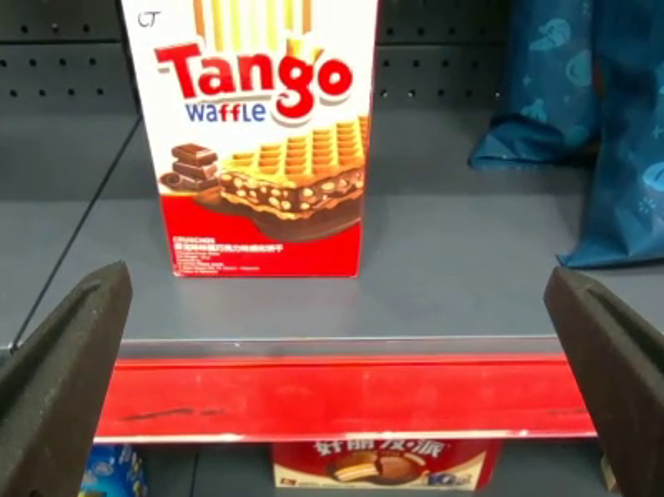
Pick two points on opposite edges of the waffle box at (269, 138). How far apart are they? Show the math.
Real size ~ 10.5 cm
Endpoints: (148, 138), (368, 138)
Apparent size = 368 - 148 = 220 px
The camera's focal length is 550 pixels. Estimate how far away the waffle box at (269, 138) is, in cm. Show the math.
Distance = focal length * real size / apparent size = 550 * 10.5 / 220 = 26.2 cm
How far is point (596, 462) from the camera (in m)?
0.666
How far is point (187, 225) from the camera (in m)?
0.286
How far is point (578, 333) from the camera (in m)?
0.111
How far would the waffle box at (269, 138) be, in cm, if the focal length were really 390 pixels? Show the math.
Distance = focal length * real size / apparent size = 390 * 10.5 / 220 = 18.6 cm
